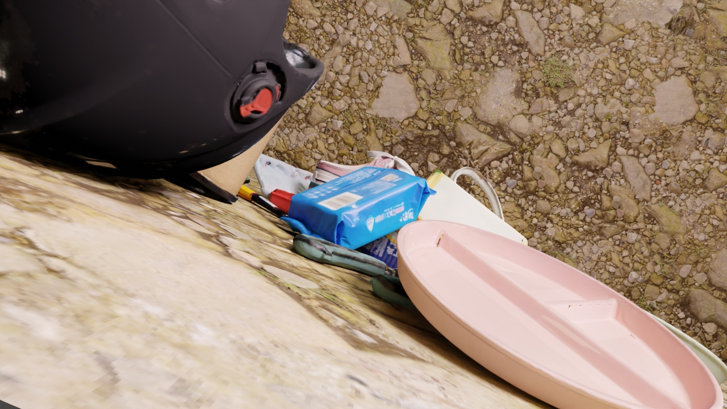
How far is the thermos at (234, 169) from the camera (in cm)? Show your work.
Opposite edges: (166, 180), (281, 119)
Real span across the view ≈ 14.7 cm
Span in pixels = √((281 - 166)² + (180 - 119)²) = 130 px
Focal length ≈ 520 px
Depth = focal length · real span / span in pixels = 520 · 14.7 / 130 = 58.8 cm
